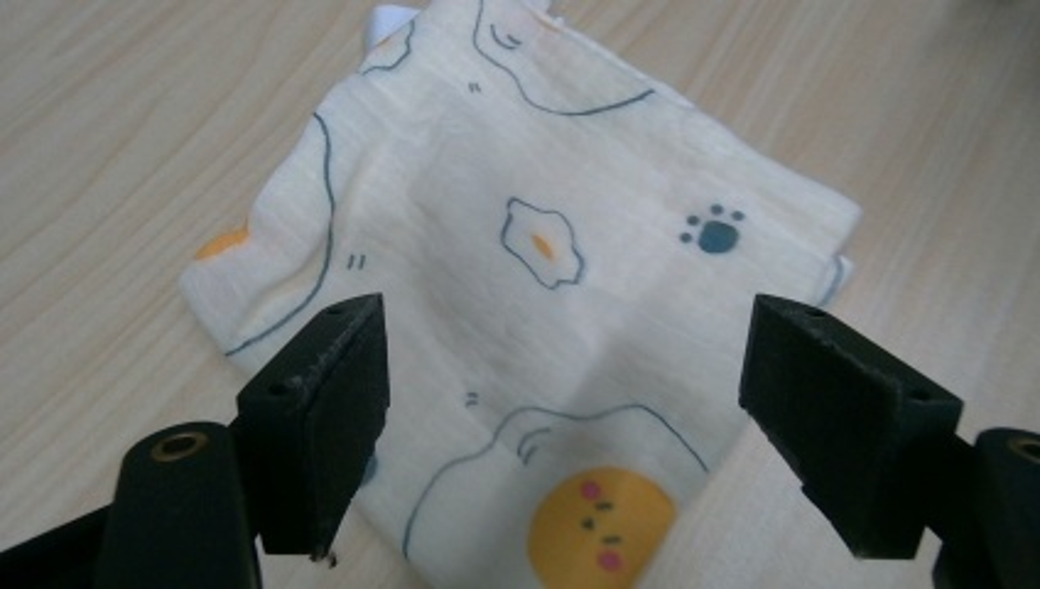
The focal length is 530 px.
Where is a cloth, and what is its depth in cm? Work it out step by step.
Location: (506, 187)
Opposite edges: (290, 155), (725, 449)
Span in pixels = √((725 − 290)² + (449 − 155)²) = 525 px
Actual span ≈ 16.2 cm
Distance from the camera = focal length × actual span ÷ span in pixels = 530 × 16.2 ÷ 525 = 16.4 cm
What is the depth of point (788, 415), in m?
0.088
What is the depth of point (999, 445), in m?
0.063
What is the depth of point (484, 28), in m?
0.198
